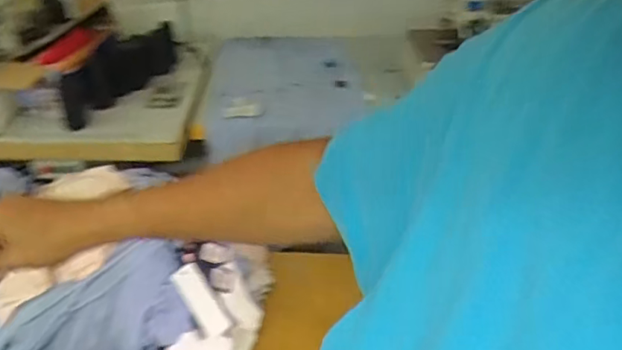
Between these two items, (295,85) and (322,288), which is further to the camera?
(295,85)

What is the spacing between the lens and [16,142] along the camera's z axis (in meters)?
1.076

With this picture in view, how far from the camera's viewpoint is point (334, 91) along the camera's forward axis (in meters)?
1.252

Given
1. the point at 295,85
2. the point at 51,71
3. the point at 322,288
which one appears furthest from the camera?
the point at 295,85

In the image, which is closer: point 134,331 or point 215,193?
point 215,193

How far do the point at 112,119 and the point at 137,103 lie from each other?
7.8 cm

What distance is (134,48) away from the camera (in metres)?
1.264

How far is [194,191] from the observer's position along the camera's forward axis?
0.390 metres

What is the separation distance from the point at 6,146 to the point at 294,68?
67.5 cm

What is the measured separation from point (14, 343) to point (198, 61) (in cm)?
89.2

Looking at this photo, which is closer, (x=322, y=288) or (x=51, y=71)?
(x=322, y=288)

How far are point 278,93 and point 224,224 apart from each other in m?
0.866

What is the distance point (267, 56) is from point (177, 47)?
10.93 inches

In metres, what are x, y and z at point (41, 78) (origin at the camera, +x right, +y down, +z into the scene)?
(-0.588, -0.209, 1.097)

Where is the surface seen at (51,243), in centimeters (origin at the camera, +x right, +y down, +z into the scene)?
(-19.5, 5.1, 38.8)

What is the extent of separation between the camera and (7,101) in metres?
1.064

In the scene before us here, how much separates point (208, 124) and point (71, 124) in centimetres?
31.8

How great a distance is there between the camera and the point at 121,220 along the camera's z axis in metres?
0.391

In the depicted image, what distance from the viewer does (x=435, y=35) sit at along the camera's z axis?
1.233m

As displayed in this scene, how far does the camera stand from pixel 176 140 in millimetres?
1099

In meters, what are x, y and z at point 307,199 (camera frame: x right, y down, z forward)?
(-0.004, 0.017, 0.388)

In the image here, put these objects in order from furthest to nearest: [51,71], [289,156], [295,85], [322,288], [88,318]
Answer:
[295,85] → [51,71] → [322,288] → [88,318] → [289,156]

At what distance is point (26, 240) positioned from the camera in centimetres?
38.5
